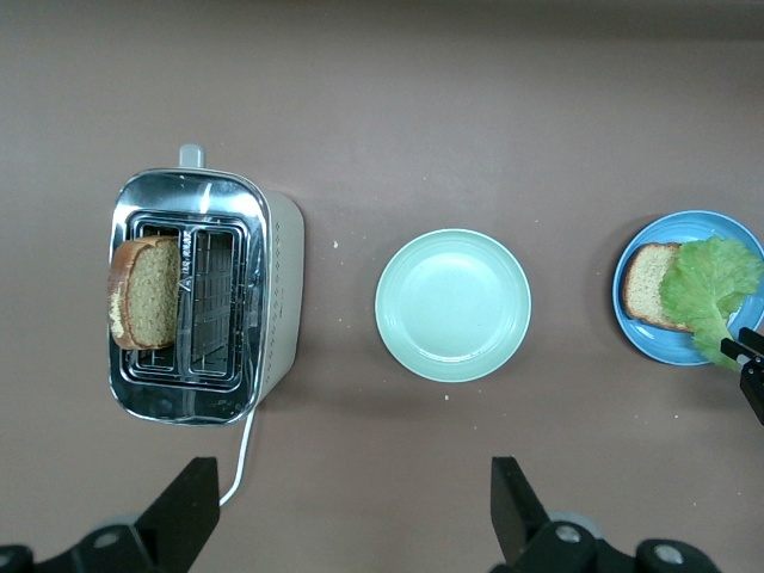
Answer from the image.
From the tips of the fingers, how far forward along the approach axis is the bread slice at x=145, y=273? 25.4 cm.
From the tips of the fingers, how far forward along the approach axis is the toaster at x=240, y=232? 27.4 cm.
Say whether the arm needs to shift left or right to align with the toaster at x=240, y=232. Left.
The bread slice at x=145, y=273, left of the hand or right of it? Left.
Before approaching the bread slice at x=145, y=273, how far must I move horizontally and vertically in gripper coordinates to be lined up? Left 20.6 cm; up 5.6 cm.
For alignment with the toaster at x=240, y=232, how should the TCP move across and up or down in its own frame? Left 12.5 cm; up 9.4 cm.
